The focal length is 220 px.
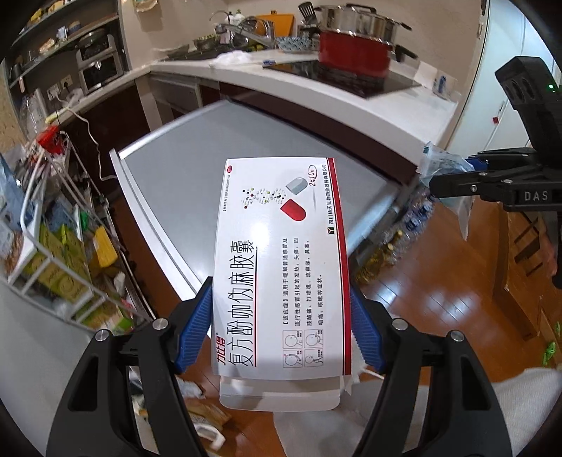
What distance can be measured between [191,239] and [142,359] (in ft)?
0.82

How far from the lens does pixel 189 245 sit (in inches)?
11.06

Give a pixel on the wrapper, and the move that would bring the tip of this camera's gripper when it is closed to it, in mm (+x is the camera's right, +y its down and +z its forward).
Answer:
[439,165], offset (131, -87, 4)

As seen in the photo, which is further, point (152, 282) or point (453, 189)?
point (152, 282)

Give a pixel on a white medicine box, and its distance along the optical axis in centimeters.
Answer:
[281, 267], 10.4 centimeters

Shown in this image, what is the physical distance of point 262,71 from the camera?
410mm

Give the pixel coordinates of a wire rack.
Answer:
[63, 246]

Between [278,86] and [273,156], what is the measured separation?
0.16 metres

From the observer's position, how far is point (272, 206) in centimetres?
11.5

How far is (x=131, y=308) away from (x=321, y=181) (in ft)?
2.83

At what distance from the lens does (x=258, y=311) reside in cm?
9.6

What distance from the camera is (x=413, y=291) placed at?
0.95 metres

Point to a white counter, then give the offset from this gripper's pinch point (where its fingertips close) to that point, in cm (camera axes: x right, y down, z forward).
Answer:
(404,113), offset (23.1, -25.0, 17.4)

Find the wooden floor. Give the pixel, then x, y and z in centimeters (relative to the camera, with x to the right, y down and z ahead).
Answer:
[439, 281], at (93.1, 30.0, 97.1)

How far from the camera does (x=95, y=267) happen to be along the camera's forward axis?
0.61m

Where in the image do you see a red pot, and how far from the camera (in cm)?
(355, 53), 34.6 cm

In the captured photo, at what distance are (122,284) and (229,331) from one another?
0.87 meters

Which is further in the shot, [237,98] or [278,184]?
[237,98]

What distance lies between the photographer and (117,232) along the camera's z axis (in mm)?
1130

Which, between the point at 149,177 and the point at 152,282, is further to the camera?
the point at 152,282

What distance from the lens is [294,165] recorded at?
0.410ft

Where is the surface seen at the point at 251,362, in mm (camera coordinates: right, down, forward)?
(-13, 63, 87)

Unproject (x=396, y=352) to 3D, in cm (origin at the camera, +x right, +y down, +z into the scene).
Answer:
(4.1, 4.3, 5.9)
